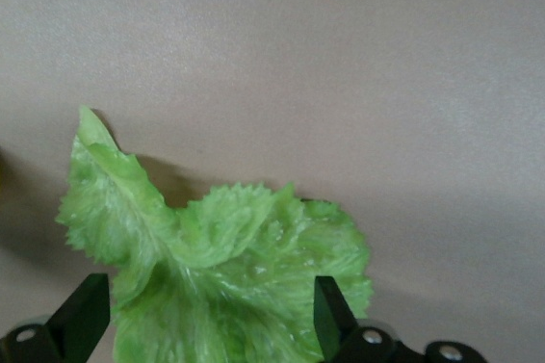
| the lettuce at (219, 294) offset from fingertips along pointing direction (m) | 0.007 |
